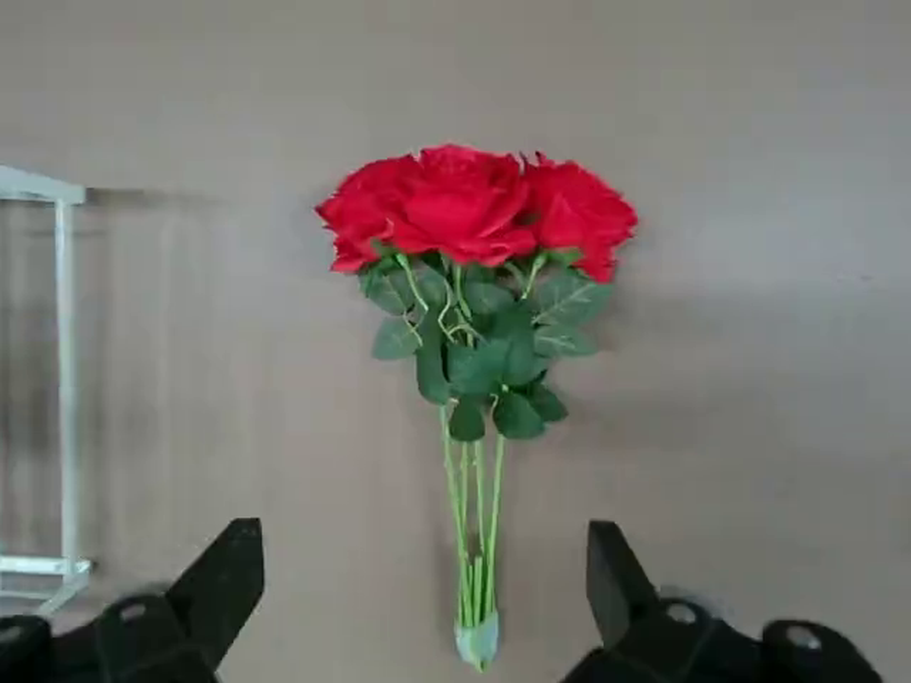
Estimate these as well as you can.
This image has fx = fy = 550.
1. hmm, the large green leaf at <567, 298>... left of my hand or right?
right
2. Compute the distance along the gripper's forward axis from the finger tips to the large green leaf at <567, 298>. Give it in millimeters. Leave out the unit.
234
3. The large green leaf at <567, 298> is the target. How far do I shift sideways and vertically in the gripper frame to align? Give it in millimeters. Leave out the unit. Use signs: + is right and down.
(79, -57)
